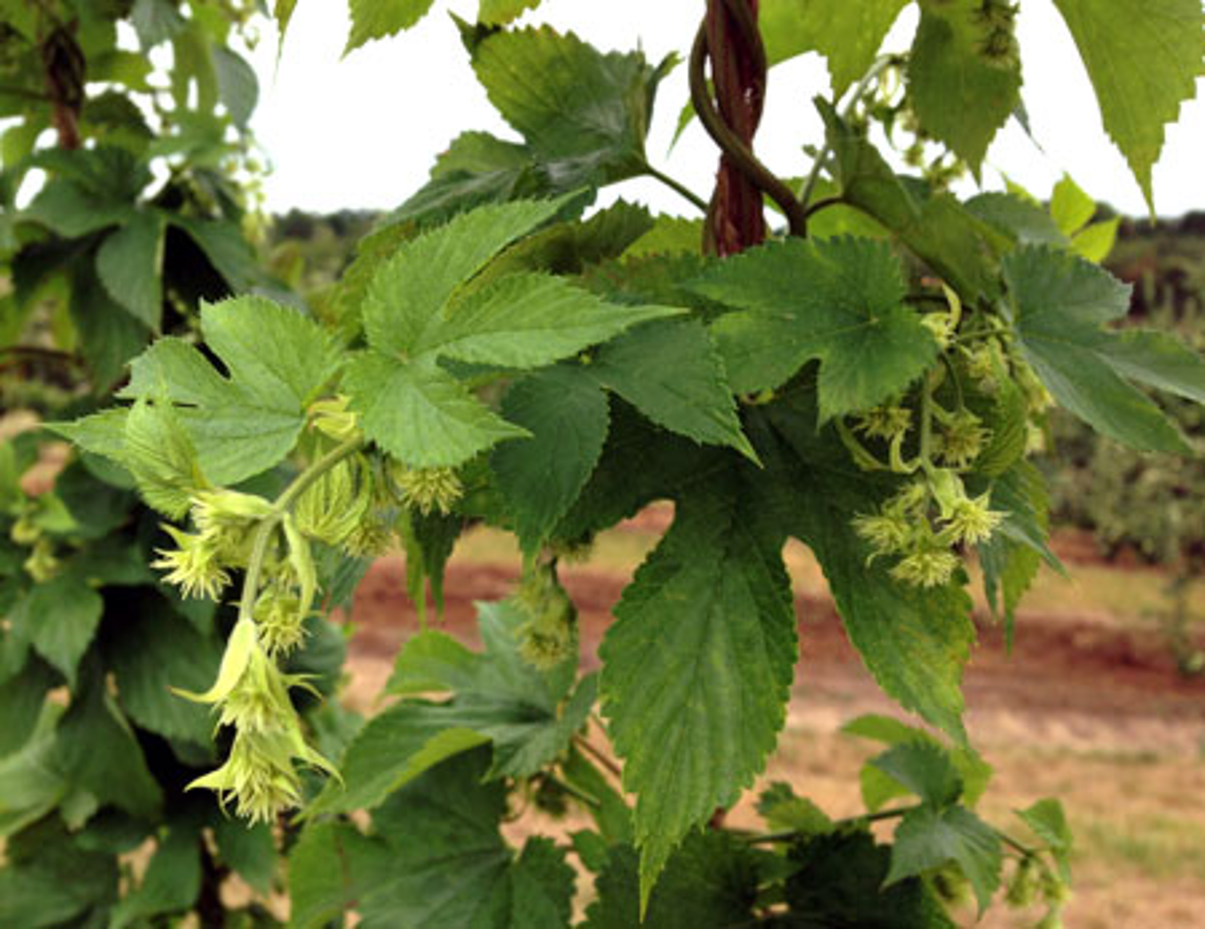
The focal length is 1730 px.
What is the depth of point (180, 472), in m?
0.312
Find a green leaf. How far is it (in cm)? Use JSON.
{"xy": [697, 670], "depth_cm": 38.4}
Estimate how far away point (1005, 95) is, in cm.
44.6
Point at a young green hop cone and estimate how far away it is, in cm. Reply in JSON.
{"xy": [255, 732], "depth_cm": 29.9}
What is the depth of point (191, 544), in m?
0.309
